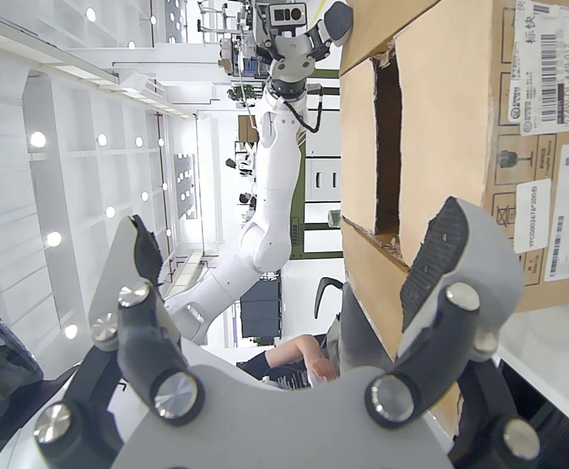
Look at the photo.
viewer distance to the spot at (403, 251) = 301 millimetres
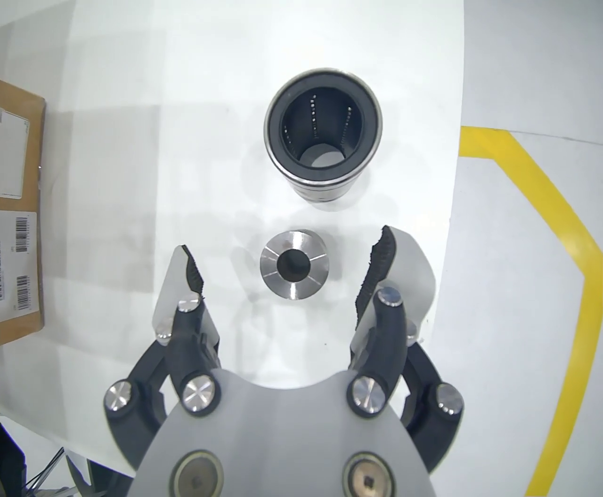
viewer distance to the small steel collet at (292, 271) = 124 millimetres
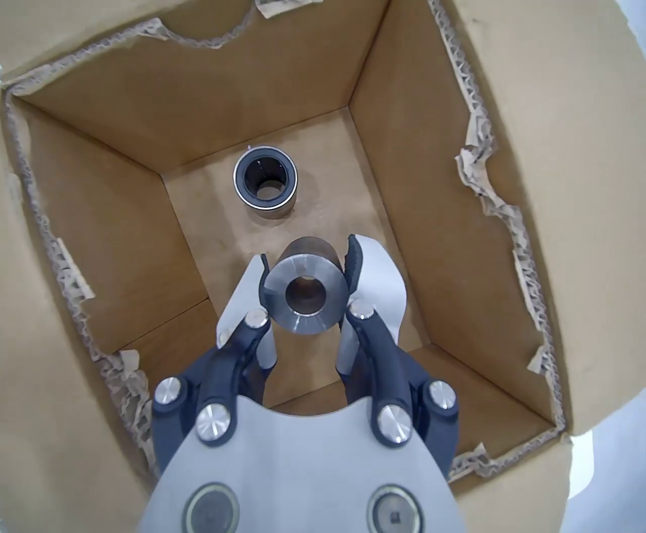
viewer distance to the hollow grey metal cylinder at (306, 298) = 104 millimetres
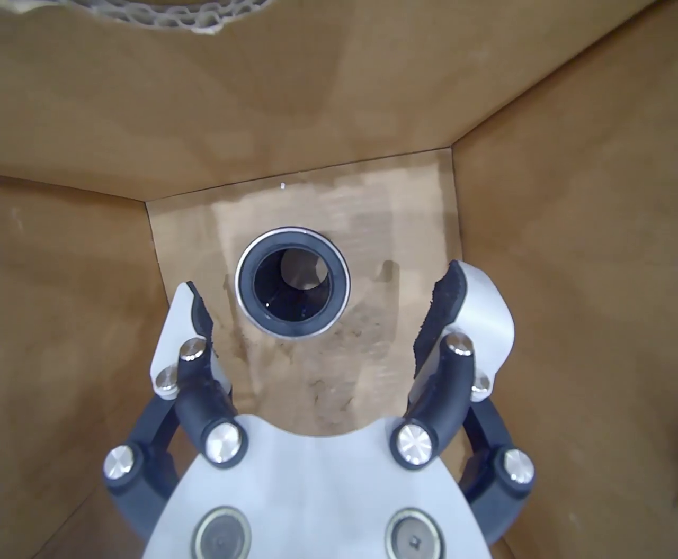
viewer distance to the spot at (595, 239) = 82 millimetres
